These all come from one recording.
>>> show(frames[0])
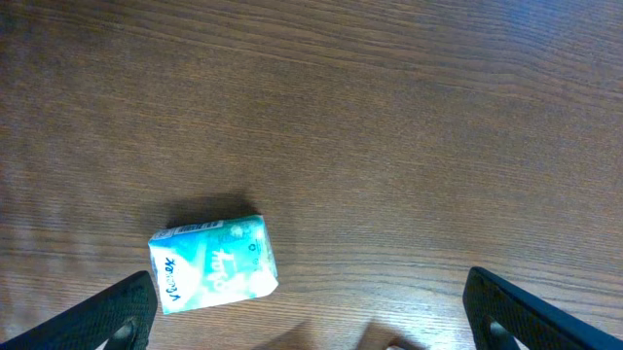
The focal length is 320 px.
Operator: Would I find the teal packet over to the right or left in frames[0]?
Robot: left
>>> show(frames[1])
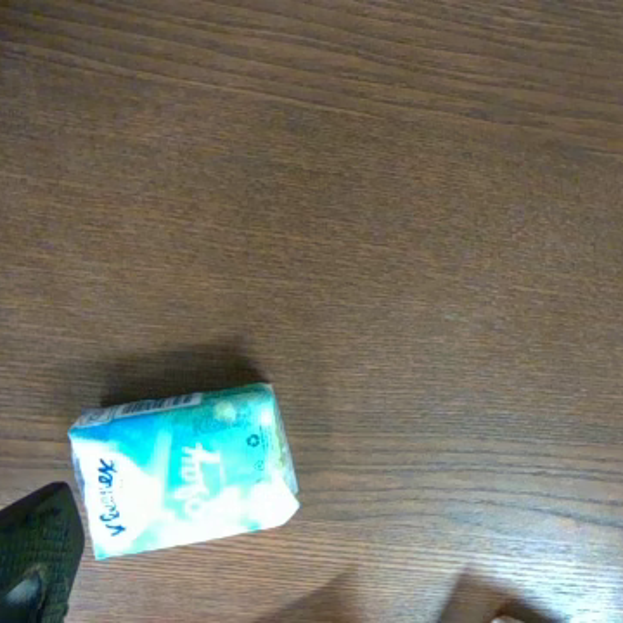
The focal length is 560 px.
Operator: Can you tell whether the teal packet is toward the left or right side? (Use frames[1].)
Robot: left
